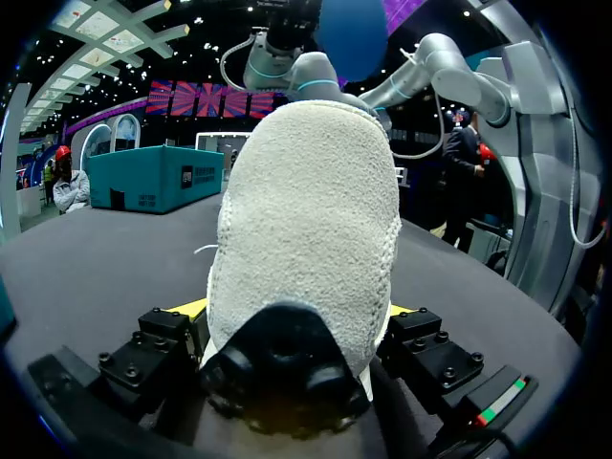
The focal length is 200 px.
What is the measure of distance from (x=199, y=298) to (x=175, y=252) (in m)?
0.10

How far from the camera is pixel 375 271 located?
0.06m

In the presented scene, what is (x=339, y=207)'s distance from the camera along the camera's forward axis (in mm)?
63

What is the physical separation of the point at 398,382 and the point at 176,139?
595.1 centimetres

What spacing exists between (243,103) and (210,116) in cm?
95.4

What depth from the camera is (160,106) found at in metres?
3.76

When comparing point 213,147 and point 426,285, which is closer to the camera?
point 426,285

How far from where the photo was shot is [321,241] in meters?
0.06

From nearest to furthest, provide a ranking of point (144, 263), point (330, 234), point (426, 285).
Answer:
point (330, 234)
point (144, 263)
point (426, 285)

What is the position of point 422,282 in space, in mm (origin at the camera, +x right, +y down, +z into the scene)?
(146, 64, 202)

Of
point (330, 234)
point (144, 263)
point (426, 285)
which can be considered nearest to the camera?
point (330, 234)

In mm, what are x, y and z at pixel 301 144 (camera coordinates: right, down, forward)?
(1, -29, 66)

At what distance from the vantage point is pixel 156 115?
380.9 cm

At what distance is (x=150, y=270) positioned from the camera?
0.542 ft

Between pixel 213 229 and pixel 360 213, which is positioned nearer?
pixel 360 213

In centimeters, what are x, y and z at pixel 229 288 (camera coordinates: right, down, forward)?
(-2.3, 2.0, 6.3)

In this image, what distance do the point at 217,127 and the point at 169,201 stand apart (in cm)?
539.0

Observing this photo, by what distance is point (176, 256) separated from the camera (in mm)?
203

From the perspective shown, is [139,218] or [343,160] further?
[139,218]

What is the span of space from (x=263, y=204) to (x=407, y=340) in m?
0.07

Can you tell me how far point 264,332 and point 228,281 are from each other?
0.02 metres

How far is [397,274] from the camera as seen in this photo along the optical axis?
21.8cm

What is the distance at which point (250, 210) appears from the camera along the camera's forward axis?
6.6cm
